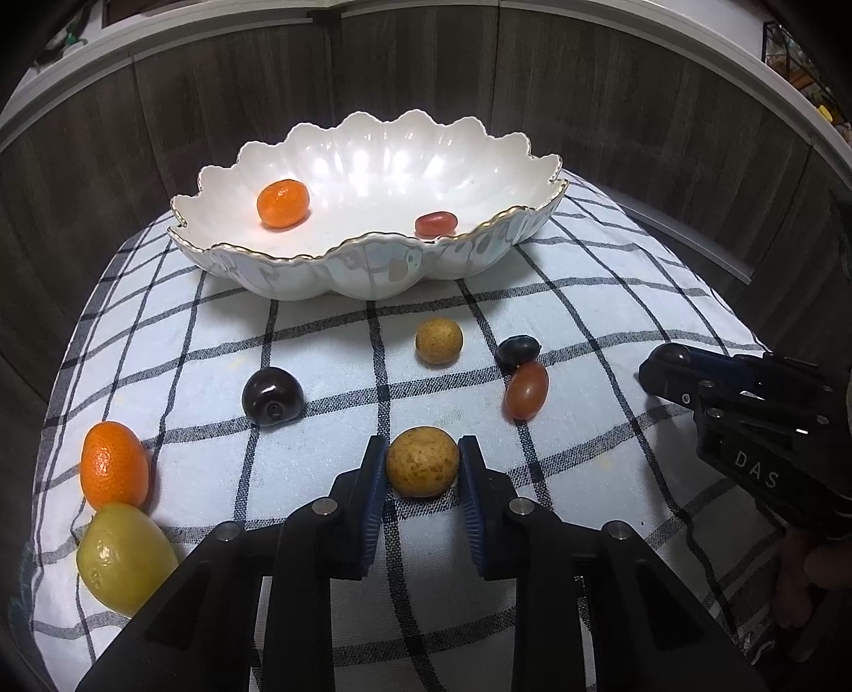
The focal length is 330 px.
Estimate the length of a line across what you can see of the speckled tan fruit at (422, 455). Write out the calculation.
Real size ≈ 2.6 cm
Edge pixels: (422, 426), (422, 499)
Apparent size = 499 - 426 = 73 px
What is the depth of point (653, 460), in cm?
12.4
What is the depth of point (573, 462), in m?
0.127
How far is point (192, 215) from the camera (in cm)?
17.0
